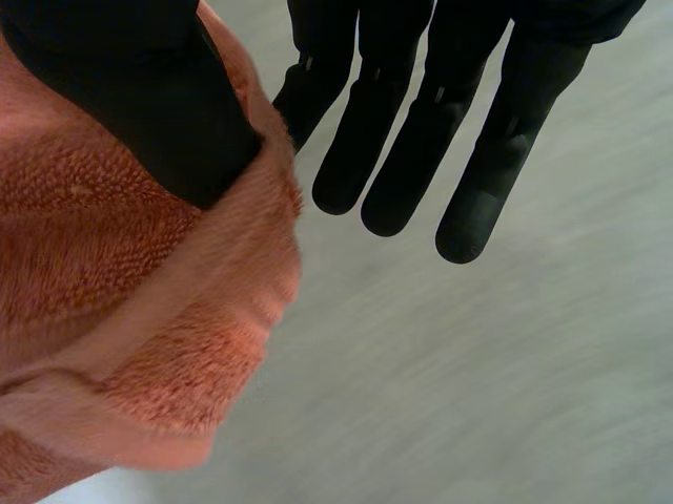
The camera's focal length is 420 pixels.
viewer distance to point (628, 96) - 468 mm.
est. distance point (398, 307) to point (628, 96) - 357 mm.
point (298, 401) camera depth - 485 mm.
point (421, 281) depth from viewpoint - 475 mm.
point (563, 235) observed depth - 471 mm.
